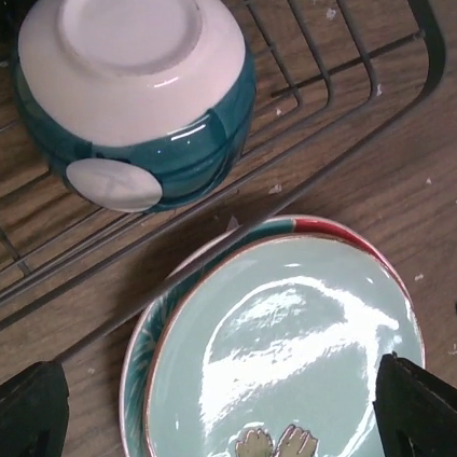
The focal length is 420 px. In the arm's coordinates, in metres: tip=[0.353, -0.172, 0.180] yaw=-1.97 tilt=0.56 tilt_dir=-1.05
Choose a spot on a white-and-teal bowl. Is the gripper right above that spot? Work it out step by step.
White-and-teal bowl: pixel (153, 319)
Spot straight below the gripper: (120, 290)
Error right in the picture: about 0.016 m
Error up in the picture: about -0.014 m
Picture right, in the arm's axes = (cos(yaw), sin(yaw)) = (cos(-1.97), sin(-1.97)) = (-0.389, -0.921)
Picture up, in the arm's axes = (-sin(yaw), cos(yaw)) = (0.921, -0.389)
Move = error right * picture right + error up * picture up = 0.016 * (-0.389, -0.921) + (-0.014) * (0.921, -0.389) = (-0.019, -0.009) m
Goal = tip + move = (0.353, -0.172) + (-0.019, -0.009) = (0.334, -0.181) m
Distance to move = sqrt((-0.019)^2 + (-0.009)^2) = 0.021 m
Lined up (within 0.02 m)? 0.021 >= 0.02, so no
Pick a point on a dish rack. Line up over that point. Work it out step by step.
Dish rack: pixel (302, 108)
Spot straight below the gripper: (120, 290)
Error right in the picture: about 0.127 m
Error up in the picture: about 0.122 m
Picture right, in the arm's axes = (cos(yaw), sin(yaw)) = (cos(-1.97), sin(-1.97)) = (-0.389, -0.921)
Picture up, in the arm's axes = (-sin(yaw), cos(yaw)) = (0.921, -0.389)
Move = error right * picture right + error up * picture up = 0.127 * (-0.389, -0.921) + 0.122 * (0.921, -0.389) = (0.063, -0.164) m
Goal = tip + move = (0.353, -0.172) + (0.063, -0.164) = (0.416, -0.336) m
Distance to move = sqrt(0.063^2 + (-0.164)^2) = 0.176 m
Lined up before the move (within 0.02 m)? 0.176 >= 0.02, so no
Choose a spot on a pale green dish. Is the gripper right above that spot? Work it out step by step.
Pale green dish: pixel (261, 395)
Spot straight below the gripper: (120, 290)
Error right in the picture: about 0.087 m
Error up in the picture: about -0.071 m
Picture right, in the arm's axes = (cos(yaw), sin(yaw)) = (cos(-1.97), sin(-1.97)) = (-0.389, -0.921)
Picture up, in the arm's axes = (-sin(yaw), cos(yaw)) = (0.921, -0.389)
Move = error right * picture right + error up * picture up = 0.087 * (-0.389, -0.921) + (-0.071) * (0.921, -0.389) = (-0.099, -0.053) m
Goal = tip + move = (0.353, -0.172) + (-0.099, -0.053) = (0.254, -0.225) m
Distance to move = sqrt((-0.099)^2 + (-0.053)^2) = 0.112 m
Lined up (within 0.02 m)? 0.112 >= 0.02, so no
